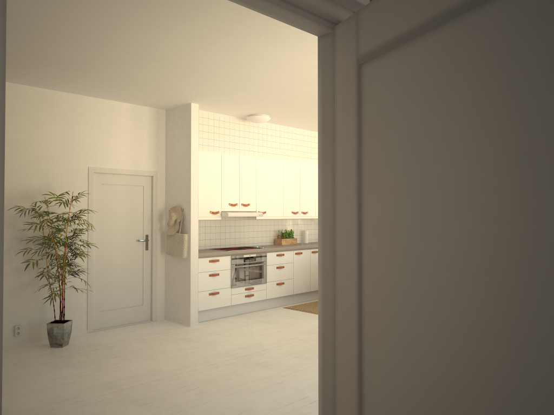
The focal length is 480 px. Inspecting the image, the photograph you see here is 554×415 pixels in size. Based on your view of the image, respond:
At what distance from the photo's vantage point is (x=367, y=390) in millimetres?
1166

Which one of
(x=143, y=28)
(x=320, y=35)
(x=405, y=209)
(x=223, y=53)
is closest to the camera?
(x=405, y=209)

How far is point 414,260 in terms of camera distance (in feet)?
3.32

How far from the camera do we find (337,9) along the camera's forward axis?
131cm

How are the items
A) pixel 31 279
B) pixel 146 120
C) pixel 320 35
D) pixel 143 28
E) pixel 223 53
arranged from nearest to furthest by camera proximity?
pixel 320 35, pixel 143 28, pixel 223 53, pixel 31 279, pixel 146 120

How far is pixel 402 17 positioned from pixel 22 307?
5.51 metres

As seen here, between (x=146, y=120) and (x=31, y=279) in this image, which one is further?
(x=146, y=120)

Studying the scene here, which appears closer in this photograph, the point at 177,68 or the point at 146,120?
the point at 177,68

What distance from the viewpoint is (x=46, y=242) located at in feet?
17.1

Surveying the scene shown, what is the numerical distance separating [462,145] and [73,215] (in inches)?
199

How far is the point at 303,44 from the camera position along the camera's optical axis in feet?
13.4

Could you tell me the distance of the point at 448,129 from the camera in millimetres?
923

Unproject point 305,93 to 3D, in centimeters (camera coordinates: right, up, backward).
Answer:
(35, 133, -576)

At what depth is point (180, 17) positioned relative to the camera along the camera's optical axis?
3511 millimetres

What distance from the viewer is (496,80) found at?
2.70 feet

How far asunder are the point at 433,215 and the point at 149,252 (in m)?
5.92

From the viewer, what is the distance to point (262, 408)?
11.8ft

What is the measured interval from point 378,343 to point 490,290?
37 centimetres

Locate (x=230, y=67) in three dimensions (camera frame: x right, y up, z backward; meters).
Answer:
(-0.46, 1.35, -4.72)

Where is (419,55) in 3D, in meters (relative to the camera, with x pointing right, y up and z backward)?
(0.30, 0.31, -1.00)

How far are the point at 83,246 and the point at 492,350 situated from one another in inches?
201

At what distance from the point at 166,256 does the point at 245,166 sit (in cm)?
180

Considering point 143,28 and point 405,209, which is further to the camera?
point 143,28
